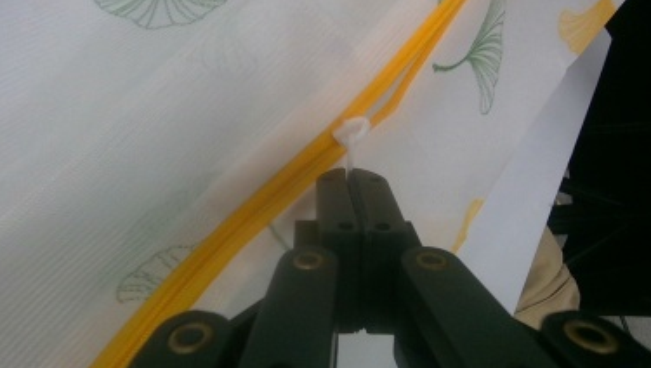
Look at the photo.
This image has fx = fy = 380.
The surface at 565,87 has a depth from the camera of 27.6 cm.
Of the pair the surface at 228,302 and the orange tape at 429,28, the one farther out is the orange tape at 429,28.
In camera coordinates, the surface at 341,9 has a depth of 15.6 cm.
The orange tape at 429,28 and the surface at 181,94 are 12.3 cm apart.
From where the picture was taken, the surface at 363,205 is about 9.1 cm away.
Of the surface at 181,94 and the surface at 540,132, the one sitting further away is the surface at 540,132.
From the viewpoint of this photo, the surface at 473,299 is 6.1 cm away.
